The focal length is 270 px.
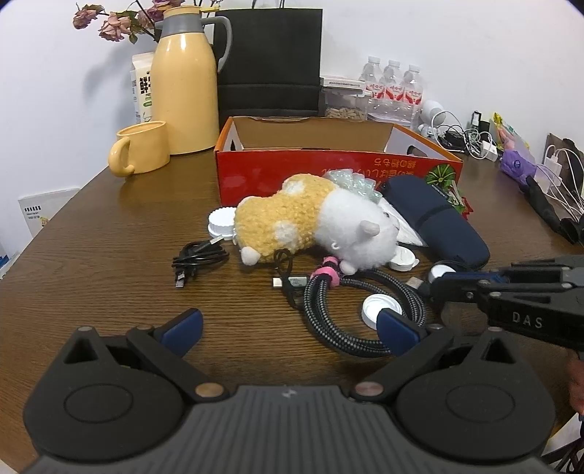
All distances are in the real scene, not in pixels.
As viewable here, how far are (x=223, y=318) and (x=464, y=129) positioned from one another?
37.62 inches

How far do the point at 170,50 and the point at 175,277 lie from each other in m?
0.436

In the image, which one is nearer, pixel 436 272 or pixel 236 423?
pixel 236 423

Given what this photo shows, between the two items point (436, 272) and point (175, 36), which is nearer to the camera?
point (436, 272)

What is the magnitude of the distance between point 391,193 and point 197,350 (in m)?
0.241

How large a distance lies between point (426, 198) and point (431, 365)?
0.233 meters

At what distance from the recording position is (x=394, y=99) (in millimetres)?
638

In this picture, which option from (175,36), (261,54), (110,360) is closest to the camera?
(110,360)

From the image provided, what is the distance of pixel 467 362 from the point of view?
0.209 feet

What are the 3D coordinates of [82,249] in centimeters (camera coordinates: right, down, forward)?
(-23.6, 0.7, 24.4)

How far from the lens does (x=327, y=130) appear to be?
1.602 feet

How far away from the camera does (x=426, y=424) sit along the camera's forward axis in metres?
0.043

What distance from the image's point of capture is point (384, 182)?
287 millimetres

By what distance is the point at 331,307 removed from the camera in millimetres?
200

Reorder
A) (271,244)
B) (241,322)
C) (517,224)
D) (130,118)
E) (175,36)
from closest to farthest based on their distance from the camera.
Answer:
(241,322) < (271,244) < (517,224) < (175,36) < (130,118)

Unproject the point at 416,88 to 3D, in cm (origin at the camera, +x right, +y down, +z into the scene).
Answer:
(36.1, -44.2, 62.7)

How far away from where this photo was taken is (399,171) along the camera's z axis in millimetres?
310

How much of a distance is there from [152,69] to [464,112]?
35.51 inches

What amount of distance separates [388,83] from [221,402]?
0.802 m

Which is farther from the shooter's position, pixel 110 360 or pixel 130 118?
pixel 130 118

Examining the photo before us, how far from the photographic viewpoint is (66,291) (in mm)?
193

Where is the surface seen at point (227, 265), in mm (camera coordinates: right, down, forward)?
(-55, 20, 236)

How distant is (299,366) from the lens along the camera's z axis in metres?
0.161
